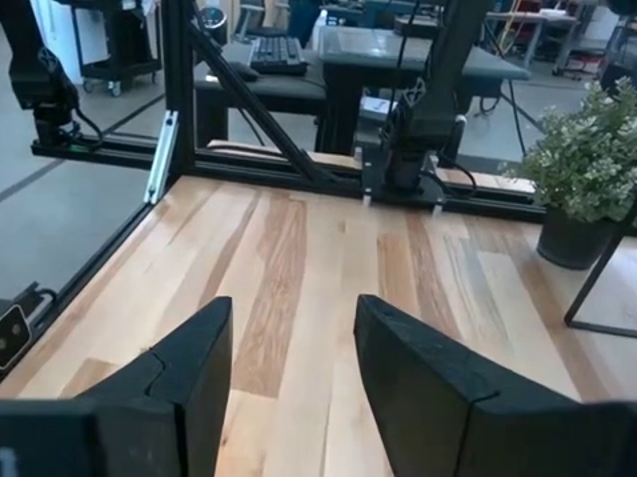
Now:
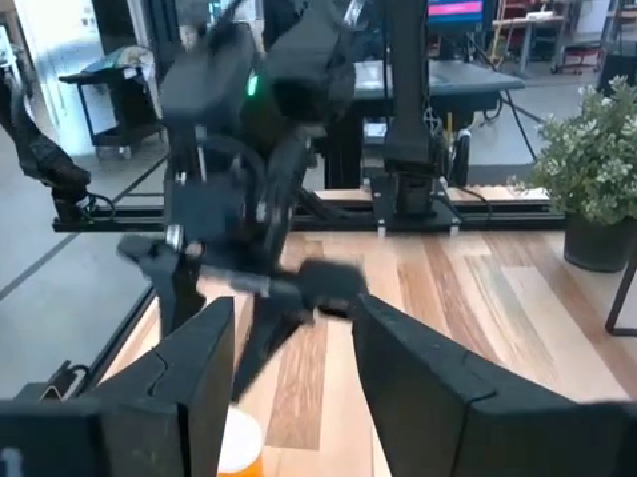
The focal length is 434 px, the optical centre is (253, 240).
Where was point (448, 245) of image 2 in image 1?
[429, 223]
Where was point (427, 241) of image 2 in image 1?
[409, 216]
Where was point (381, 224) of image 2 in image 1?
[367, 193]
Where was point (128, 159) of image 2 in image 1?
[117, 96]
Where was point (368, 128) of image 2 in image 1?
[364, 101]
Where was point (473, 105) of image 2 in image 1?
[474, 91]
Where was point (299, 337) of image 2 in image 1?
[271, 292]
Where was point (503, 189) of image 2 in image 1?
[490, 177]
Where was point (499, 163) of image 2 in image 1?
[484, 155]
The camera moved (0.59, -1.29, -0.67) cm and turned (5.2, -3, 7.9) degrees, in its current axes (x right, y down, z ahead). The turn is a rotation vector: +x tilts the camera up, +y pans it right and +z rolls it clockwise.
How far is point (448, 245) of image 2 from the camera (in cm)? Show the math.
Match in image 1: (429, 223)
Lens distortion: small
Corrected for the turn = (429, 223) rotated by (-5.2, 3, -7.9) degrees = (454, 236)
Shift in y = 236 - 245 = -9 px, too small to triangulate
Depth by eye ≈ 62.8 cm
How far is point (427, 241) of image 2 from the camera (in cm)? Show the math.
Match in image 1: (409, 216)
Lens distortion: small
Corrected for the turn = (409, 216) rotated by (-5.2, 3, -7.9) degrees = (432, 232)
Shift in y = 232 - 241 = -9 px, too small to triangulate
Depth by eye ≈ 64.5 cm
